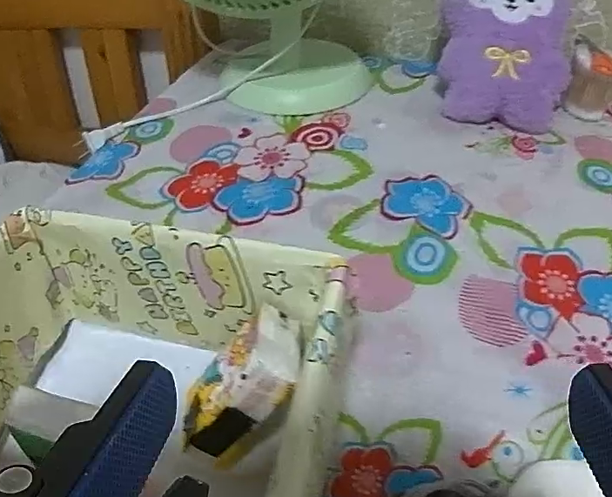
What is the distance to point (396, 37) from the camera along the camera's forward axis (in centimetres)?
63.1

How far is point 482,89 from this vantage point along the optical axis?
0.49 meters

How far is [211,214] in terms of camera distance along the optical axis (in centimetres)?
42.6

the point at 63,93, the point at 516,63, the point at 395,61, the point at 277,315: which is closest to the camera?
the point at 277,315

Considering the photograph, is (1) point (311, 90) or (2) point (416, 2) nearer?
(1) point (311, 90)

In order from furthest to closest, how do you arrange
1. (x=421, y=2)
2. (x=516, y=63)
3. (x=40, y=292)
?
(x=421, y=2) → (x=516, y=63) → (x=40, y=292)

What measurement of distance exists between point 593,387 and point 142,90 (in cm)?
81.0

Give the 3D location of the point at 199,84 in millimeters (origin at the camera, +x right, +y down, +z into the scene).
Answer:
(-126, -186, 592)

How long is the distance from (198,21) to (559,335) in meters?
0.57

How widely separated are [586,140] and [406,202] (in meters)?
0.24

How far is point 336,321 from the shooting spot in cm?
22.6

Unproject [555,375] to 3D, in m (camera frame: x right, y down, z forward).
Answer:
(0.153, 0.081, 0.302)

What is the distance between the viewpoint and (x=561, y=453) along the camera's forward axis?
0.866 ft

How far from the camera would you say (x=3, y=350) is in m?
0.27

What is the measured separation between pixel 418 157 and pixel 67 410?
0.37 m

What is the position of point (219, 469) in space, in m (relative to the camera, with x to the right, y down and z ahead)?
(-0.046, 0.113, 0.258)

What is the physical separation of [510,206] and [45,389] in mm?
376

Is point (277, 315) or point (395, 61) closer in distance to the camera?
point (277, 315)

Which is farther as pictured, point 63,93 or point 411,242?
point 63,93

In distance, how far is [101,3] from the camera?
0.67 m

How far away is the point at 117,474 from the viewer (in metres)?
0.09

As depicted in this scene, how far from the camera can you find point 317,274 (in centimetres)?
25.4

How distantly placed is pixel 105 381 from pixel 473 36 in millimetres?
450
